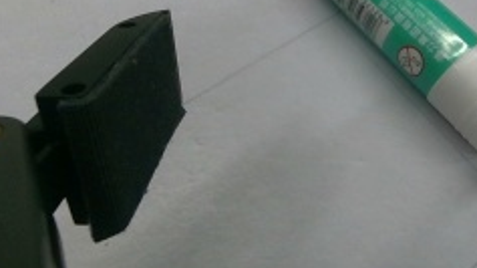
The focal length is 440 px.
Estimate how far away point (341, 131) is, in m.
0.141
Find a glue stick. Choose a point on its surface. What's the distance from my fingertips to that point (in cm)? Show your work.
Where the fingertips would meet: at (325, 61), depth ≈ 10.8 cm
Glue stick: at (439, 55), depth ≈ 13.0 cm
Ahead = object depth - fingertip depth = 13.0 - 10.8 = 2.2 cm
Right of the fingertips ≈ 3.5 cm
Down from the fingertips ≈ -0.3 cm
Straight-line distance = √(ahead² + right² + down²) = √(2.2² + 3.5² + (-0.3)²) = 4.1 cm
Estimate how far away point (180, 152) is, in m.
0.136
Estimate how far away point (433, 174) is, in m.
0.135
